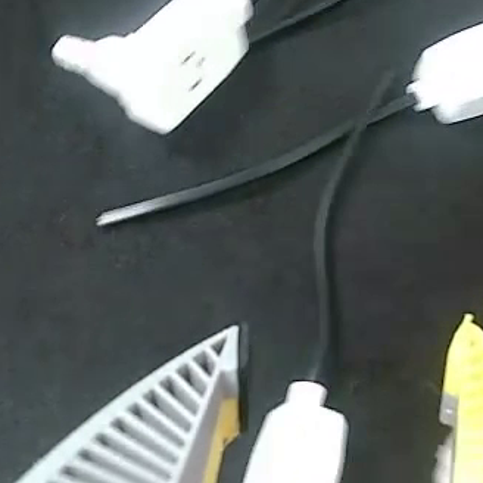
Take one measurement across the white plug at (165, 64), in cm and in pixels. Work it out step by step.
Physical size ≈ 3.4 cm
Edges: (148, 21), (186, 116)
Size in the image = √((186 - 148)² + (116 - 21)²) = 102 px
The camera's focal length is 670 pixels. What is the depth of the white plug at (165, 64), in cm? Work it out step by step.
Depth = focal length · physical size / size in the image = 670 · 3.4 / 102 = 22.3 cm
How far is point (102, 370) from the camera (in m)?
0.217
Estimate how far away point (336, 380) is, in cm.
22.3
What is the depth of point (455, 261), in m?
0.244
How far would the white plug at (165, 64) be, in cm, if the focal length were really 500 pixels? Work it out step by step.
Depth = focal length · physical size / size in the image = 500 · 3.4 / 102 = 16.7 cm
